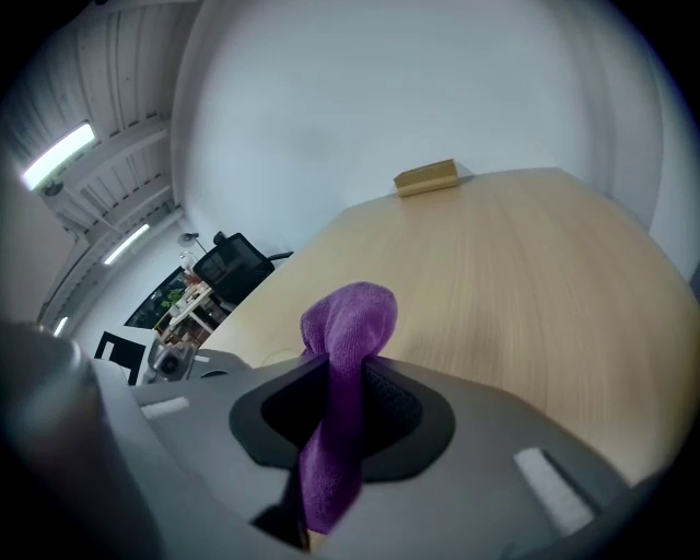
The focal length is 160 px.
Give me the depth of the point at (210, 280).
1.021 m
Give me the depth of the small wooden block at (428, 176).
0.508 m
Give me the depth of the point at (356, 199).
0.838 m
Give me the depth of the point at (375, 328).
0.104 m
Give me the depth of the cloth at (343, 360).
0.092 m
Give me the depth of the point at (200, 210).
2.095 m
